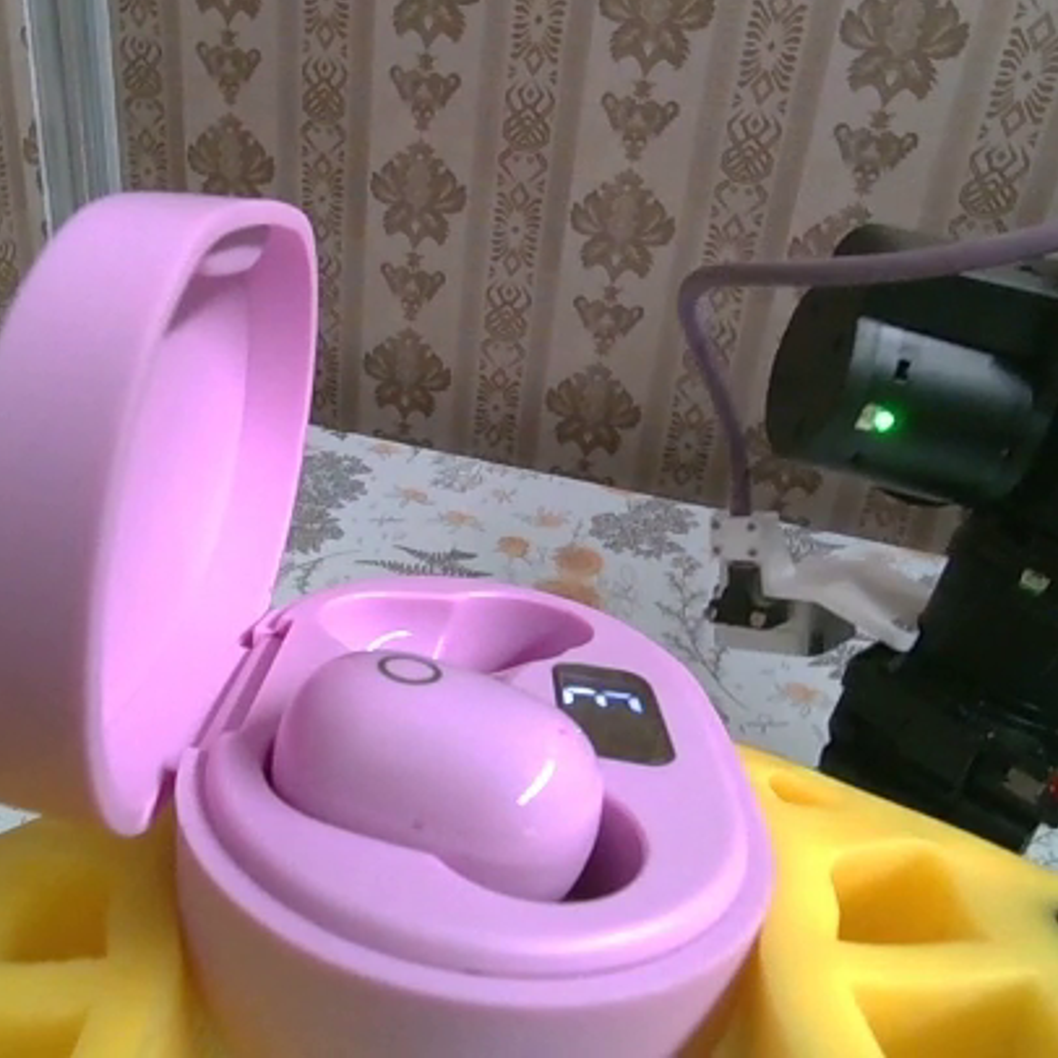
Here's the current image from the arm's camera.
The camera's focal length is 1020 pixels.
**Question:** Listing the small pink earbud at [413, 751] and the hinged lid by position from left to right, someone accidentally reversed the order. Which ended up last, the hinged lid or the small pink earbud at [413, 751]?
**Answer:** the hinged lid

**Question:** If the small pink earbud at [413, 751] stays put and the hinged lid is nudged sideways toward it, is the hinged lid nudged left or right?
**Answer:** right

